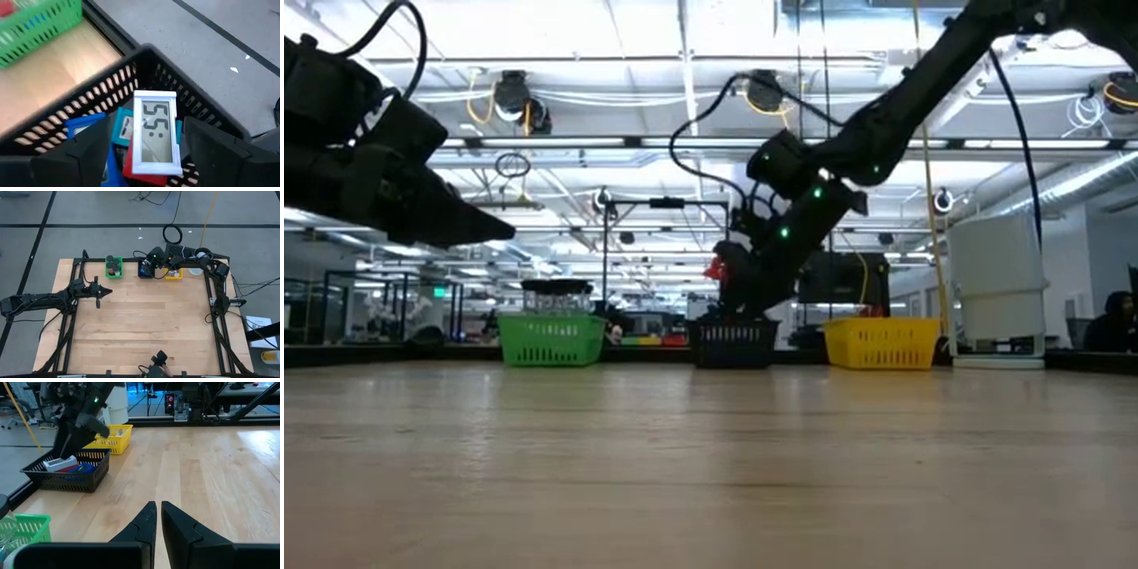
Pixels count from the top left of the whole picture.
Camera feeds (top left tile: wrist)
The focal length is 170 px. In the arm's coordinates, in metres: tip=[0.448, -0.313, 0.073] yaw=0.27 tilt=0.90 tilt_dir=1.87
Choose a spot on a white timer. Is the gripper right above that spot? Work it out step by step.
White timer: at (153, 129)
Spot straight below the gripper: (145, 133)
Offset right in the picture ≈ 0.006 m
Offset up in the picture ≈ 0.003 m
Picture right, in the arm's axes = (cos(yaw), sin(yaw)) = (cos(0.27), sin(0.27)) = (0.964, 0.267)
Picture up, in the arm's axes = (-sin(yaw), cos(yaw)) = (-0.267, 0.964)
Move = offset right * picture right + offset up * picture up = 0.006 * (0.964, 0.267) + 0.003 * (-0.267, 0.964) = (0.005, 0.004) m
Target = tip + move = (0.448, -0.313) + (0.005, 0.004) = (0.453, -0.309) m
Distance to move = sqrt(0.005^2 + 0.004^2) = 0.006 m
Lined up (within 0.02 m)? 0.006 < 0.02, so yes
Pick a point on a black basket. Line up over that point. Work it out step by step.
Black basket: at (114, 82)
Spot straight below the gripper: (145, 133)
Offset right in the picture ≈ -0.026 m
Offset up in the picture ≈ 0.046 m
Picture right, in the arm's axes = (cos(yaw), sin(yaw)) = (cos(0.27), sin(0.27)) = (0.964, 0.267)
Picture up, in the arm's axes = (-sin(yaw), cos(yaw)) = (-0.267, 0.964)
Move = offset right * picture right + offset up * picture up = -0.026 * (0.964, 0.267) + 0.046 * (-0.267, 0.964) = (-0.037, 0.037) m
Target = tip + move = (0.448, -0.313) + (-0.037, 0.037) = (0.411, -0.276) m
Distance to move = sqrt((-0.037)^2 + 0.037^2) = 0.052 m
Lined up before moving (within 0.02 m)? 0.052 >= 0.02, so no
